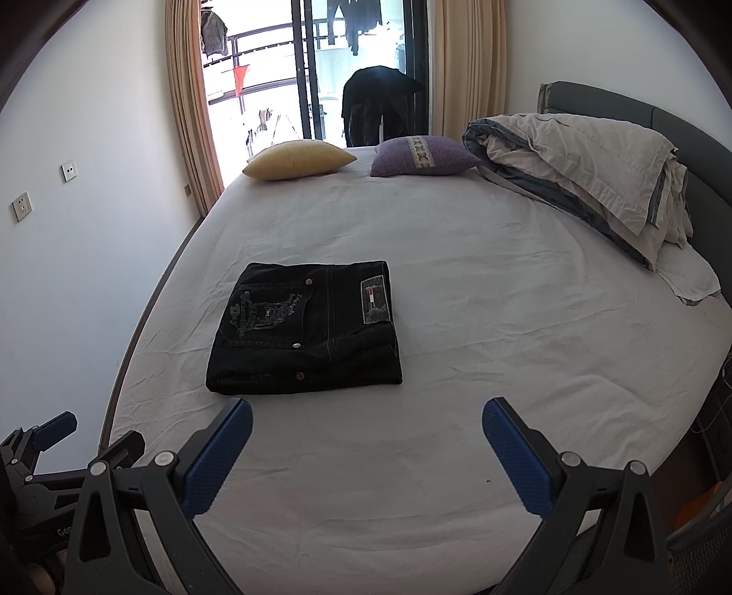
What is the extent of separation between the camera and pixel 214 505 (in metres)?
0.228

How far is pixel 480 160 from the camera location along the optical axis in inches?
40.17

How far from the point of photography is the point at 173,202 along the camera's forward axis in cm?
175.3

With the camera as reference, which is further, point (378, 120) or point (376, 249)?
point (378, 120)

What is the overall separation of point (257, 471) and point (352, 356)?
18.2 centimetres

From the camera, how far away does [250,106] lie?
2.752m

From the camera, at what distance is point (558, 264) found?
584mm

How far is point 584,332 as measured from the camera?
0.417 meters

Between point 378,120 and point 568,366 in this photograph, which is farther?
point 378,120

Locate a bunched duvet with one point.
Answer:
[590, 169]

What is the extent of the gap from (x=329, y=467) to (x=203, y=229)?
0.749m

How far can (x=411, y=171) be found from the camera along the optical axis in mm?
1021

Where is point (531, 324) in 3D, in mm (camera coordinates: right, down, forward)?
(292, 16, 434)

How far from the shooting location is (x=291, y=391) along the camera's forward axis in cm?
33.7

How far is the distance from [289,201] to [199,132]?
189.8 centimetres

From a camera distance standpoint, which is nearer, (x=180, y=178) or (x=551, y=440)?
(x=551, y=440)

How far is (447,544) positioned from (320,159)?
1.178m

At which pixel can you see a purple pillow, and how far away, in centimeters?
[422,155], 101.6 centimeters

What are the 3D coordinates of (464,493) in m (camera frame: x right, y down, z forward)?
(0.108, 0.195, 0.248)

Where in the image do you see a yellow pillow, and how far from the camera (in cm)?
(300,159), 94.9 cm
